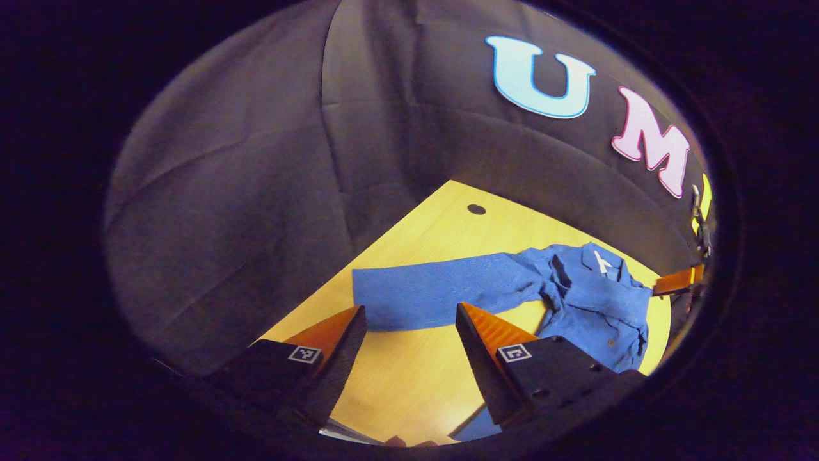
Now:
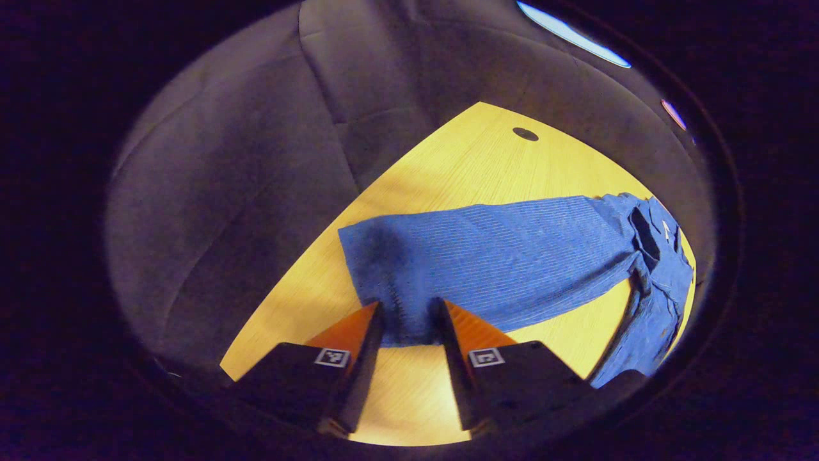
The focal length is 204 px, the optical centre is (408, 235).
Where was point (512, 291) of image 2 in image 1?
[445, 297]
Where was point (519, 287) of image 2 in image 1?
[450, 296]
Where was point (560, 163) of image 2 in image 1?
[495, 226]
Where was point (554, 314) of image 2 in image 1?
hidden
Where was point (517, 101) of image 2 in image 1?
[472, 181]
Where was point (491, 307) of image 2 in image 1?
[433, 304]
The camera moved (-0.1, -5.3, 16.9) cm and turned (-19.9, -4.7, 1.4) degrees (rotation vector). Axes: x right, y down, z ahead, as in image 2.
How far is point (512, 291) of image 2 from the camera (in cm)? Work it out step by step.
In image 1: (445, 297)
Lens distortion: too large to triangulate
Depth ≈ 15.1 cm
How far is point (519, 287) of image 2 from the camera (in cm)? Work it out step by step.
In image 1: (450, 296)
Lens distortion: too large to triangulate
Depth ≈ 15.2 cm
